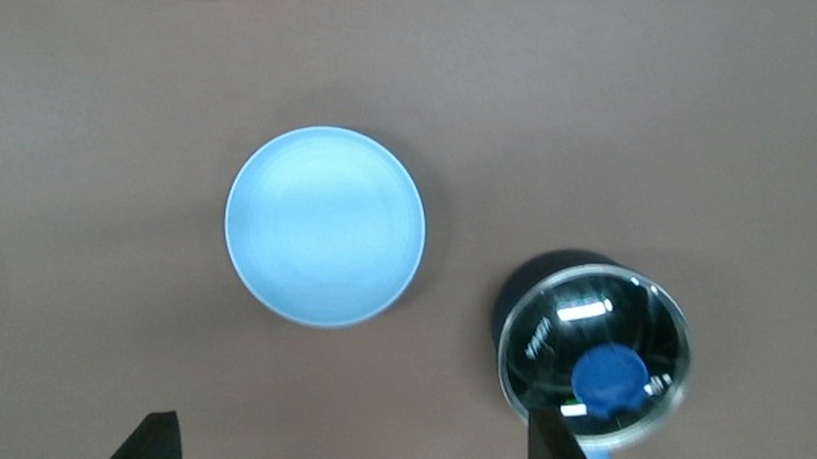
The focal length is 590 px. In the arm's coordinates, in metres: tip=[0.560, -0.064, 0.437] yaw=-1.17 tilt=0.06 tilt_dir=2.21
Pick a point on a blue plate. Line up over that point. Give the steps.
Blue plate: at (323, 217)
Spot straight below the gripper: (405, 208)
Gap right in the image ≈ -0.083 m
Gap up in the image ≈ -0.009 m
Image right, in the arm's axes = (cos(yaw), sin(yaw)) = (cos(-1.17), sin(-1.17)) = (0.390, -0.921)
Image up, in the arm's axes = (-sin(yaw), cos(yaw)) = (0.921, 0.390)
Move = gap right × image right + gap up × image up = -0.083 × (0.390, -0.921) + (-0.009) × (0.921, 0.390) = (-0.041, 0.073) m
Goal = tip + move = (0.560, -0.064) + (-0.041, 0.073) = (0.519, 0.009) m
Length of the move = √((-0.041)² + 0.073²) = 0.084 m
Lined up before the move (within 0.02 m)? 0.084 ≥ 0.02, so no
